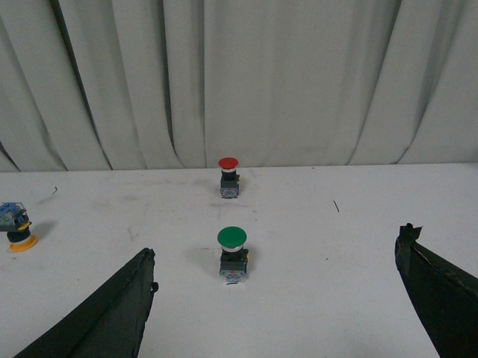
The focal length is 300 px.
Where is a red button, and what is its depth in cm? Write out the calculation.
Location: (226, 163)
Opposite edges: (218, 163), (237, 163)
Span in the image = 237 - 218 = 19 px
Physical span ≈ 3.7 cm
Depth = focal length × physical span / span in the image = 300 × 3.7 / 19 = 58.4 cm
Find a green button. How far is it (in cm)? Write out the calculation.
Location: (231, 236)
Opposite edges: (217, 237), (246, 237)
Span in the image = 246 - 217 = 29 px
Physical span ≈ 3.7 cm
Depth = focal length × physical span / span in the image = 300 × 3.7 / 29 = 38.3 cm
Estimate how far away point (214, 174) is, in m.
0.69
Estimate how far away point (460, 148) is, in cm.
67.7
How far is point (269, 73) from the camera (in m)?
0.57
